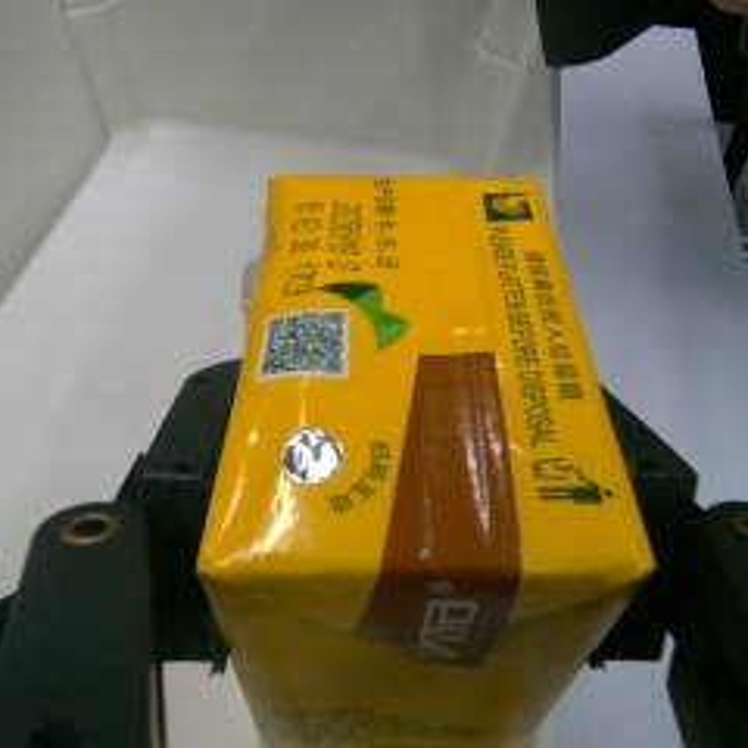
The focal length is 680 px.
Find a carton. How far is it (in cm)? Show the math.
Position in the image: (400, 453)
Edges: (219, 461), (621, 461)
Size in pixels = 621 - 219 = 402 px
Physical size ≈ 4.1 cm
Depth = focal length × physical size / size in pixels = 680 × 4.1 / 402 = 6.9 cm
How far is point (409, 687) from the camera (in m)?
0.079
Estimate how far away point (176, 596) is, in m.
0.078
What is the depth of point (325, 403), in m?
0.074
